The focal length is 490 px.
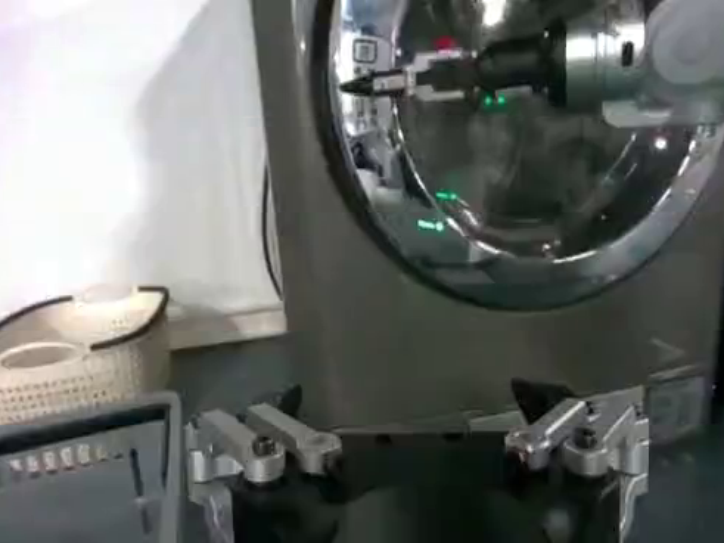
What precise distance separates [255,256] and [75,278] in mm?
445

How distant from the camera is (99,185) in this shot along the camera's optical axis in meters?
1.242

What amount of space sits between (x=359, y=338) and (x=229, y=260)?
83.1cm

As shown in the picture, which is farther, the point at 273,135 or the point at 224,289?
the point at 224,289

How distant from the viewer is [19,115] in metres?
1.173

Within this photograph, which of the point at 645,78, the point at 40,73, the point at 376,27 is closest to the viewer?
the point at 645,78

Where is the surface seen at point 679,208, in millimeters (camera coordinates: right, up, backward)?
(409, 81, -603)

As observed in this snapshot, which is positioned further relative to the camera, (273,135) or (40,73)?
(40,73)

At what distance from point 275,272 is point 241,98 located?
46.8cm

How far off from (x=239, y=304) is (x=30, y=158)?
1.966ft

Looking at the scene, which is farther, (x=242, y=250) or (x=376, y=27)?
(x=242, y=250)

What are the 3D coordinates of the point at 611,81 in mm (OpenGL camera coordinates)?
(208, 158, -394)

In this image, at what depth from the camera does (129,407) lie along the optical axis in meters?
0.556

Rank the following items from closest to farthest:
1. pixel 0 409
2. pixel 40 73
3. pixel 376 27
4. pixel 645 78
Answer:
pixel 645 78
pixel 376 27
pixel 0 409
pixel 40 73

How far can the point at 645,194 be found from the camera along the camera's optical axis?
610 millimetres

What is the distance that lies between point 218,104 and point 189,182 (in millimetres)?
215

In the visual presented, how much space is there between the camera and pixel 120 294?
1.148 meters

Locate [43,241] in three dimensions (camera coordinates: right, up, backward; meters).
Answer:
(-0.777, 0.074, -1.232)

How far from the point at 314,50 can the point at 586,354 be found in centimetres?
55.0

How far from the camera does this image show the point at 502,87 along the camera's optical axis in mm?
443

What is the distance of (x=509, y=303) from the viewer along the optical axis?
1.962 ft

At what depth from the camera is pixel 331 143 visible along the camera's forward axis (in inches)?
21.65

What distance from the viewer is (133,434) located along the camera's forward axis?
0.555m
